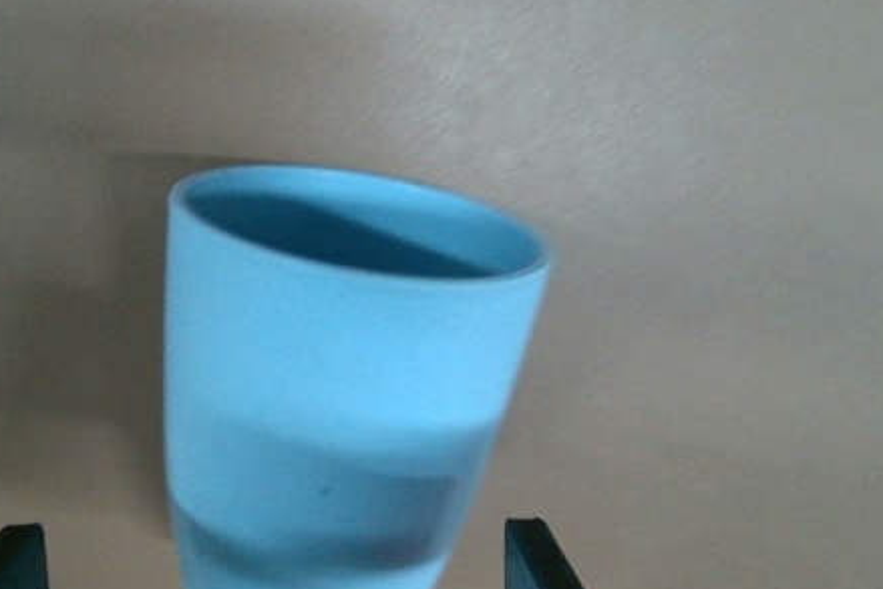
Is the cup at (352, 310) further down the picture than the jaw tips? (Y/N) N.
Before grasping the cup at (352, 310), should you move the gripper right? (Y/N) Y.
